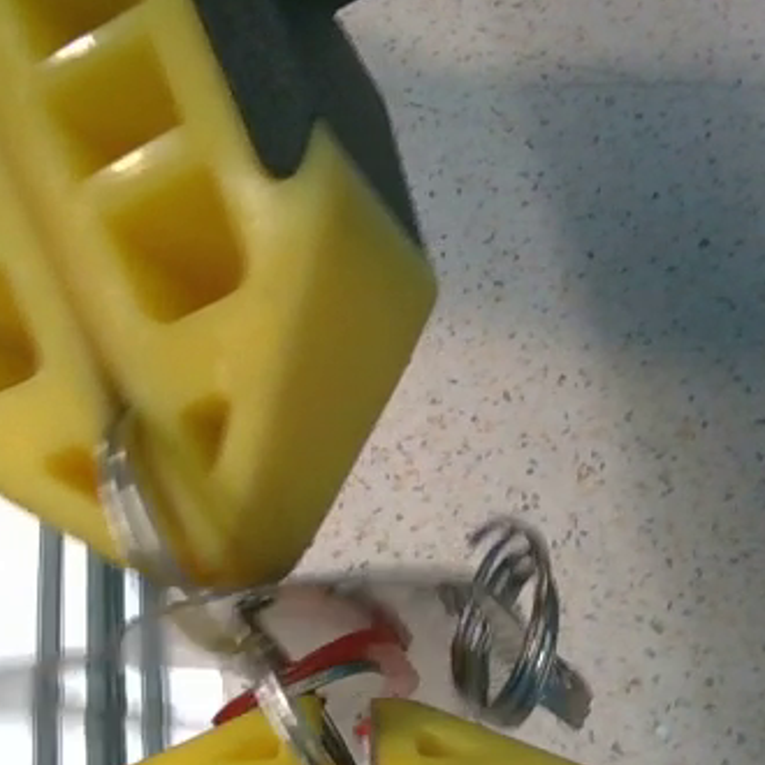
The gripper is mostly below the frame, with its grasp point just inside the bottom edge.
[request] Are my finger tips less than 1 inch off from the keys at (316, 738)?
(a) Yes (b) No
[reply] (a) Yes
